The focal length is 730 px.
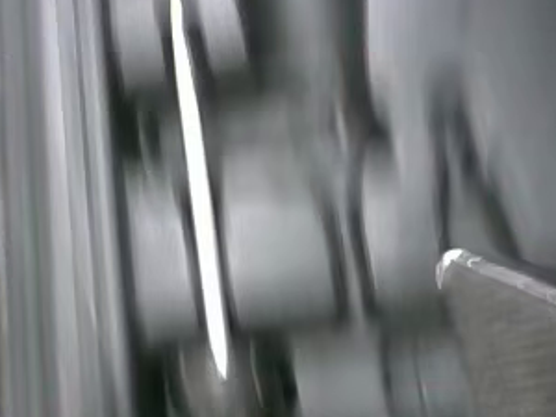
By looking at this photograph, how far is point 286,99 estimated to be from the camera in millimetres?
178

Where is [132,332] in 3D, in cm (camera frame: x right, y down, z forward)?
(-3.2, 2.7, 15.7)

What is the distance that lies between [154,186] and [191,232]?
0.051 ft

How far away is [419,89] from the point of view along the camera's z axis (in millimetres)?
176

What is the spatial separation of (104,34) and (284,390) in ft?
0.336

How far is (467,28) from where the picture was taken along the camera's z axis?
7.11 inches

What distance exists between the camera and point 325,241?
163mm

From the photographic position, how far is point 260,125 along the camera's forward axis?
0.176 metres

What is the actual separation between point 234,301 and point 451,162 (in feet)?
0.187

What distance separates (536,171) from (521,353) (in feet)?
0.286

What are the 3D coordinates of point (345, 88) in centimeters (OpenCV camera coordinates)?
(1.6, -2.8, 17.8)

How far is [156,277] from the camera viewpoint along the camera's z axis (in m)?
0.162

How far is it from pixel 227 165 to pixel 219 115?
0.54 inches

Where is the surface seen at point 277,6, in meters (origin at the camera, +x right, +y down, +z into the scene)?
(-0.001, -0.051, 0.188)

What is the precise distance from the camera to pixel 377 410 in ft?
0.480

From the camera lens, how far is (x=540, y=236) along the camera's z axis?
157 mm

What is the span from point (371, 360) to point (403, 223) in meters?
0.031

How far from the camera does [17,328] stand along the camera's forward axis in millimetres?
160
